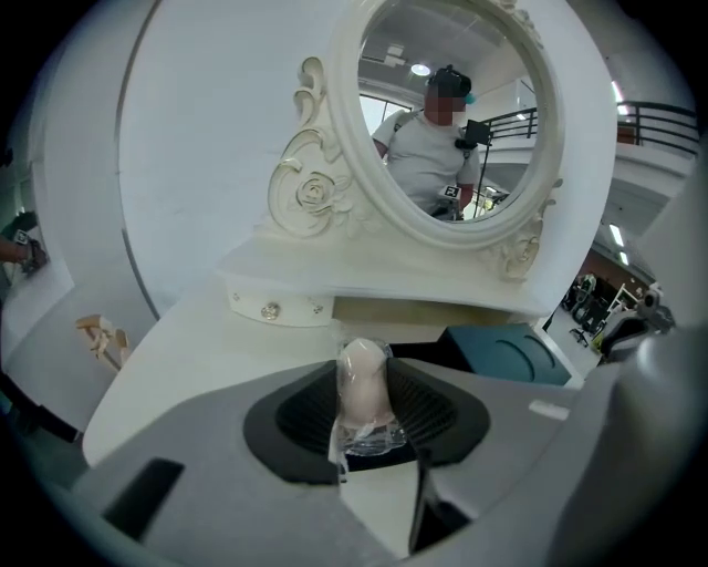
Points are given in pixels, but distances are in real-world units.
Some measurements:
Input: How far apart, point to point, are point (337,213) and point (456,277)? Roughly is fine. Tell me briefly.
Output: I get 280 mm.
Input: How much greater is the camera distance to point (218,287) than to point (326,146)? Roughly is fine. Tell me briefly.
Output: Around 68 mm deeper.
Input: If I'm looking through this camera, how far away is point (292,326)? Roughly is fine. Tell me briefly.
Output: Around 253 mm.
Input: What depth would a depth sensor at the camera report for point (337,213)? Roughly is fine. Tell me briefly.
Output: I'd say 284 mm.
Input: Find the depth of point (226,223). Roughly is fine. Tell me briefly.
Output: Around 288 mm.
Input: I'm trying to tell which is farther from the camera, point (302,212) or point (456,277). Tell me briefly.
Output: I think point (456,277).
